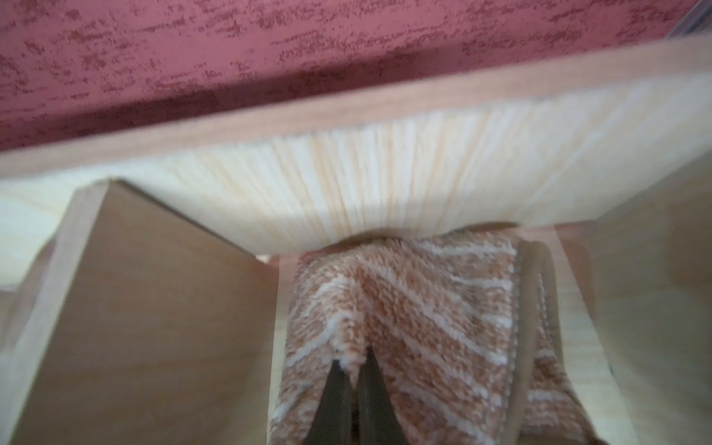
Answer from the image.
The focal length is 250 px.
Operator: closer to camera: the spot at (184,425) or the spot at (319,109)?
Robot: Should be the spot at (319,109).
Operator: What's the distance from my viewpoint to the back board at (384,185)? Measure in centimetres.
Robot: It's 9.0 centimetres away.
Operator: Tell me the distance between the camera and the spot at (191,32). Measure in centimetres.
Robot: About 27.6 centimetres.
